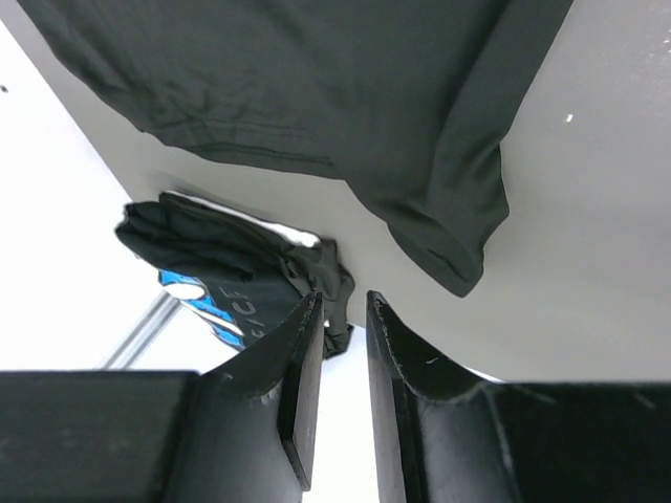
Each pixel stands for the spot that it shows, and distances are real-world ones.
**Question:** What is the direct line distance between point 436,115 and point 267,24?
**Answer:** 109 millimetres

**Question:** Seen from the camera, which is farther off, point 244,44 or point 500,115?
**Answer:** Point 244,44

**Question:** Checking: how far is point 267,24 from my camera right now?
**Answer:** 231 millimetres

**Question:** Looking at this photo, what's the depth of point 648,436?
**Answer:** 31 millimetres

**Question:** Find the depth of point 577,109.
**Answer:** 194 millimetres

